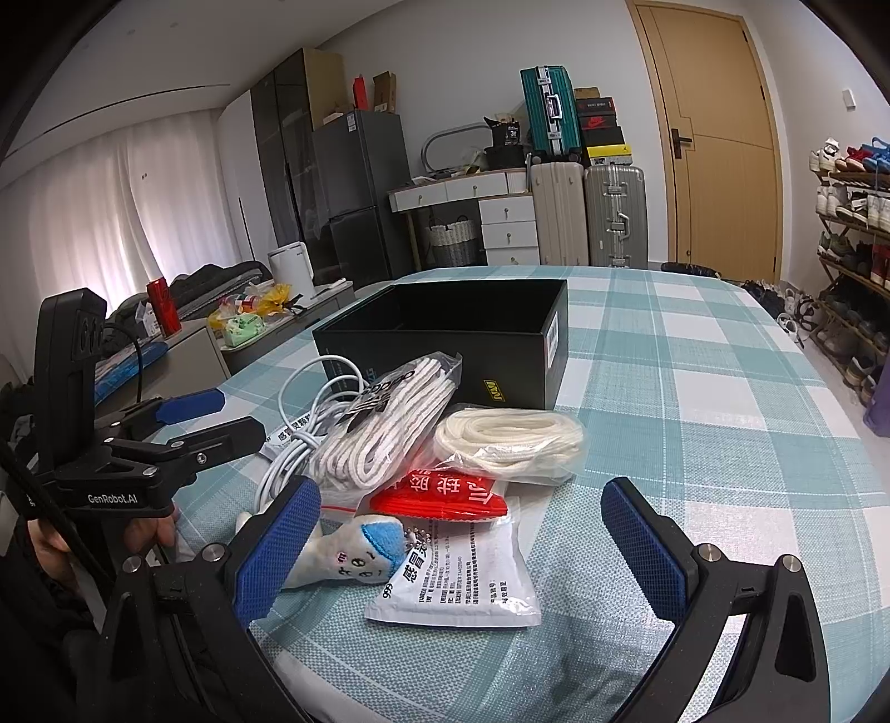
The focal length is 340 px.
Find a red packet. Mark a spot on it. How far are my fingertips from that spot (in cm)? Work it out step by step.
Where the fingertips would meet: pixel (463, 478), depth: about 12.9 cm
Red packet: pixel (440, 495), depth: about 15.3 cm
Ahead = object depth - fingertip depth = 15.3 - 12.9 = 2.4 cm
Right of the fingertips: about -1.1 cm
Down from the fingertips: about 1.5 cm
Distance = sqrt(ahead^2 + right^2 + down^2) = sqrt(2.4^2 + (-1.1)^2 + 1.5^2) = 3.0 cm
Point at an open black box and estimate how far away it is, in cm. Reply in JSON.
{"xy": [462, 340], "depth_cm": 21.2}
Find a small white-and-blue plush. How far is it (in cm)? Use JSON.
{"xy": [356, 556], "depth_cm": 13.7}
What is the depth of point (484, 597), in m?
0.122
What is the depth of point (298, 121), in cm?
214.7
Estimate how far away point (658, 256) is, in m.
2.100
